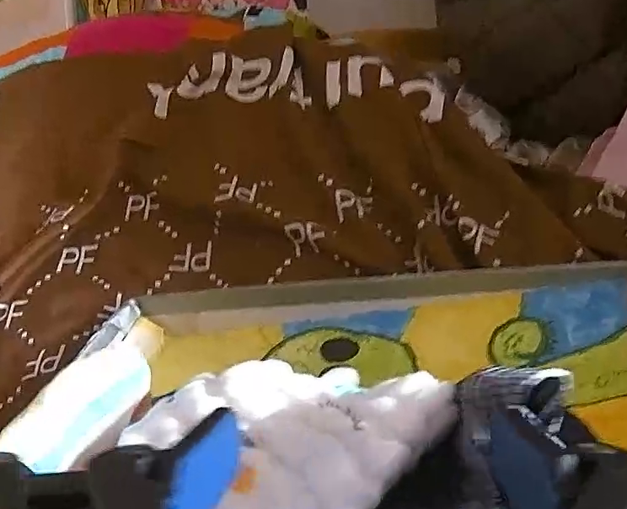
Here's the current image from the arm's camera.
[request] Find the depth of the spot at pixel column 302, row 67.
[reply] 23.2 in.
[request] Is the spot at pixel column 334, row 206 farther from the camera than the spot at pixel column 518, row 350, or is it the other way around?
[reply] The spot at pixel column 334, row 206.
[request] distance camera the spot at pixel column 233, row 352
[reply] 16.2 in.
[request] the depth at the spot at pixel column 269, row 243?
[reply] 18.8 in.
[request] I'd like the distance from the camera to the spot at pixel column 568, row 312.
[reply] 14.1 in.
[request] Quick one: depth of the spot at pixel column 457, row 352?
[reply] 14.2 in.
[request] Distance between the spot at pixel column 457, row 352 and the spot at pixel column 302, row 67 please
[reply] 13.6 in.
